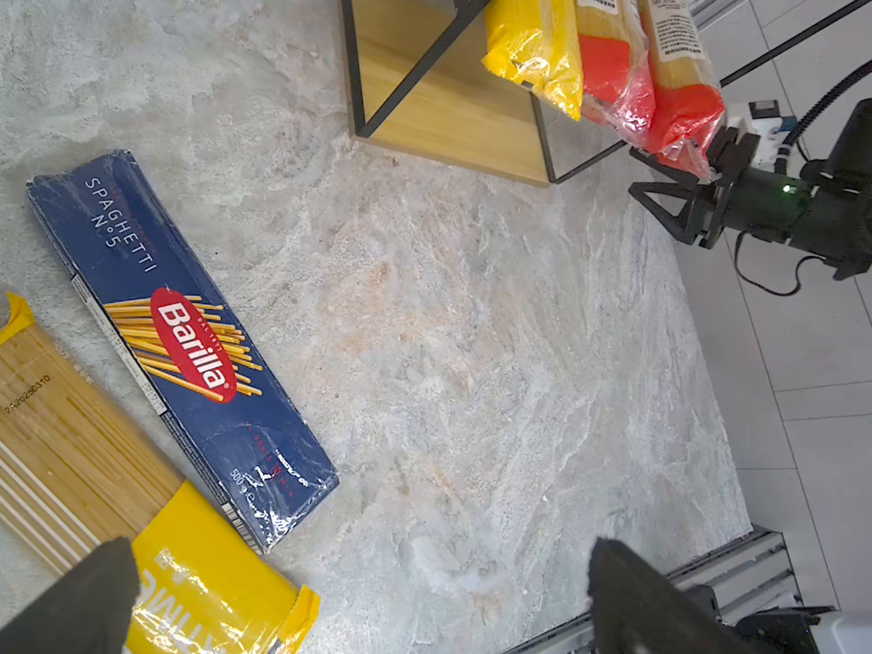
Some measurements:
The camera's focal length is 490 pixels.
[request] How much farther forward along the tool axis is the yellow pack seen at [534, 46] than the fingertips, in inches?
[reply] 12.2 inches
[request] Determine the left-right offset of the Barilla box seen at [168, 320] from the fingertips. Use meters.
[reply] 0.130 meters to the left
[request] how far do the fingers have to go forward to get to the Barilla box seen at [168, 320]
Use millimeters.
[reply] 213 millimeters
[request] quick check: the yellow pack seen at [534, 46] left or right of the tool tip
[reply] right
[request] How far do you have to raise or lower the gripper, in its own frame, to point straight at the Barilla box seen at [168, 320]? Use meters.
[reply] 0.083 meters down
